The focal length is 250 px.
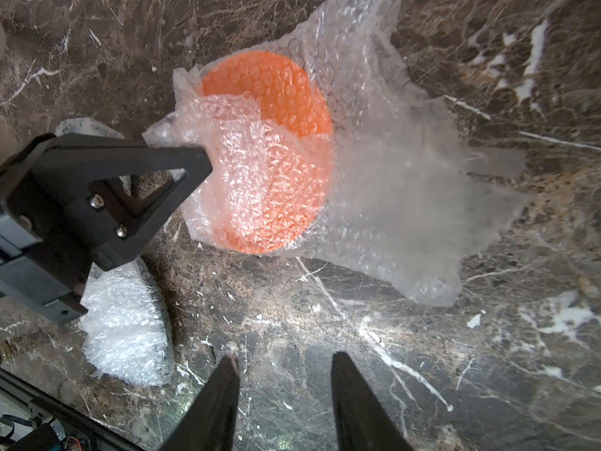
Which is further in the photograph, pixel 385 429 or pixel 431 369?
pixel 431 369

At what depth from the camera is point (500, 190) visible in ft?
0.551

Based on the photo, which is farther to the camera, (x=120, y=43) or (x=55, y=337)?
(x=55, y=337)

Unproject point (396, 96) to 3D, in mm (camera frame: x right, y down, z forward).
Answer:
(66, -84, 180)

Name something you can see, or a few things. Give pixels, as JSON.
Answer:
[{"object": "plate", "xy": [276, 89]}]

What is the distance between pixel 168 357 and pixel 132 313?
6.2cm

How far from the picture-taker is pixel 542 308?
16.9 cm

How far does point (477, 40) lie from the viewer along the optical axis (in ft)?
0.530

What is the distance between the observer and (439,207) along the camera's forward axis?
181 millimetres

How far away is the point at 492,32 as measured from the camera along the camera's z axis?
159 mm

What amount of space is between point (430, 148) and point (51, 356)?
643mm

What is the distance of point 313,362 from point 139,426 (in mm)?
310

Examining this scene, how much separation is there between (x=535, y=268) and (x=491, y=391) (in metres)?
0.085

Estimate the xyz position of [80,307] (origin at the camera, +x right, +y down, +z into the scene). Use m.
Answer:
(-0.118, 0.041, 0.127)

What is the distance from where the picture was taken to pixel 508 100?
0.161 metres

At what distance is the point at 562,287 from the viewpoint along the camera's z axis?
0.164 metres

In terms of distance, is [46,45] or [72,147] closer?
[72,147]

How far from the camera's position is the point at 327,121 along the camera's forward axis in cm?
17.8
